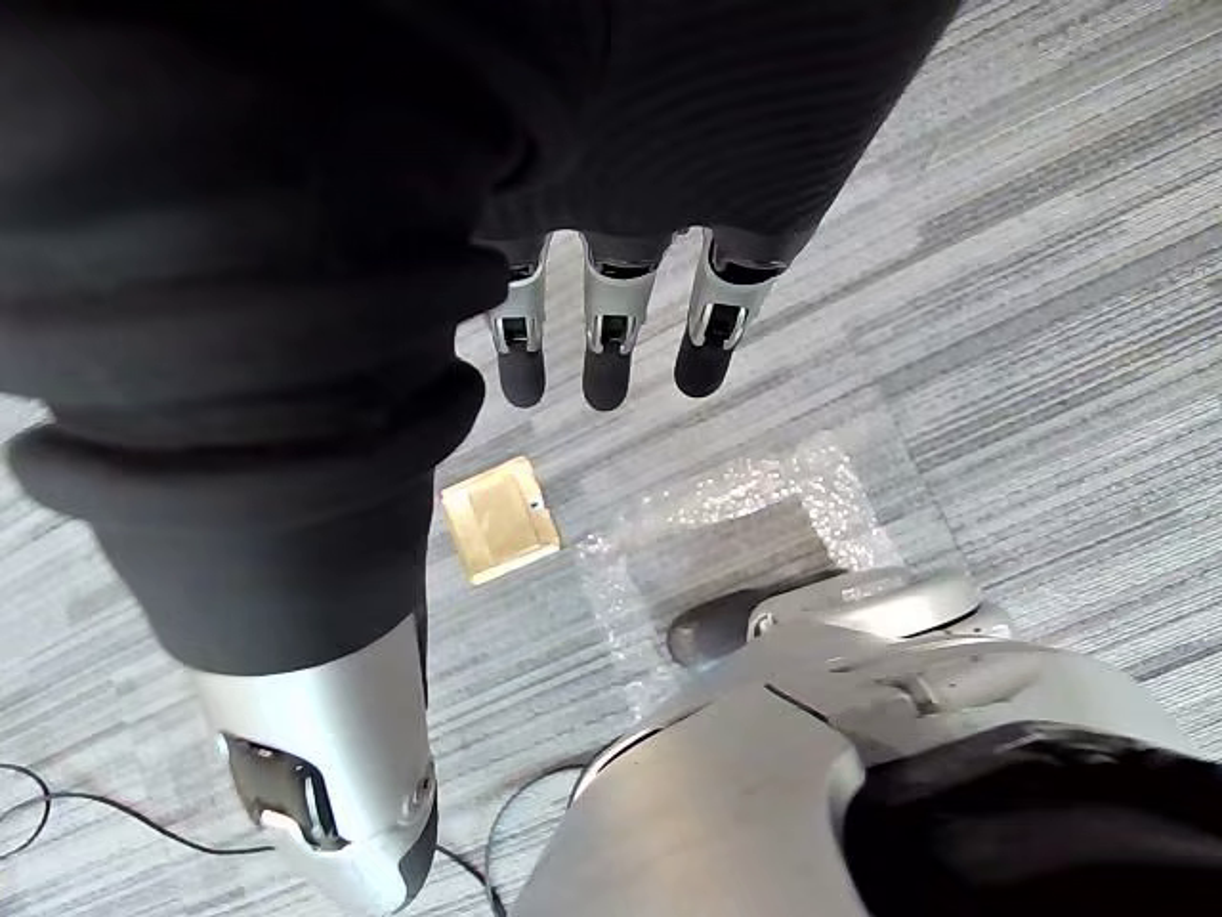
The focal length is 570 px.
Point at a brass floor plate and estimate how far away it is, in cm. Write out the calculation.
Location: (495, 518)
Endpoints: (480, 472), (517, 568)
Size in the image = √((517 - 480)² + (568 - 472)²) = 103 px
Real size ≈ 11.6 cm
Distance from the camera = focal length · real size / size in the image = 570 · 11.6 / 103 = 64.2 cm
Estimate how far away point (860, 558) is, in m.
0.578
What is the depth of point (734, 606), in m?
0.583
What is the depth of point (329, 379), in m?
0.045
